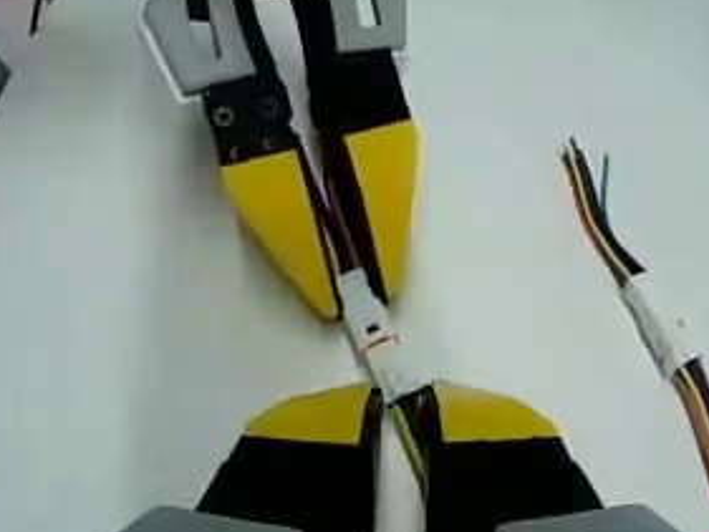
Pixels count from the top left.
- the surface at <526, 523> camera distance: 72 millimeters
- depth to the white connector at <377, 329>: 148 millimeters
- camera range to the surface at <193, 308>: 160 millimeters
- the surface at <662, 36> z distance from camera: 242 millimeters
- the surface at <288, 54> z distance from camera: 240 millimeters
